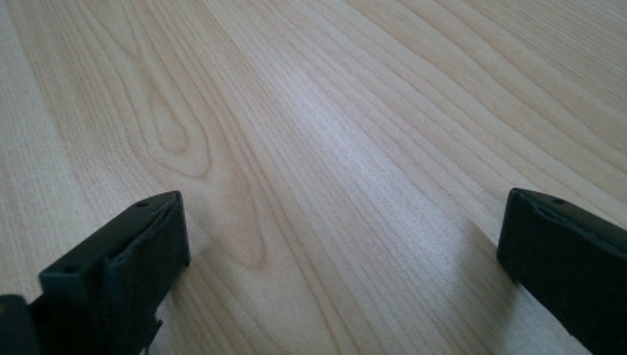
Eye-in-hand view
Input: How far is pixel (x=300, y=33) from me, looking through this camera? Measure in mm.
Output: 140 millimeters
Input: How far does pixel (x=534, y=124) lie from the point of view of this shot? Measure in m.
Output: 0.117 meters
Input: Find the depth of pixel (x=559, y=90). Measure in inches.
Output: 4.9 inches
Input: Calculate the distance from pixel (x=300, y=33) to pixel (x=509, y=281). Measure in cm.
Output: 12.2 centimeters
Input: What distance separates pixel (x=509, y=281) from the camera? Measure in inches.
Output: 3.6 inches
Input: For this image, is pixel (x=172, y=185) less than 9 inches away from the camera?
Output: yes
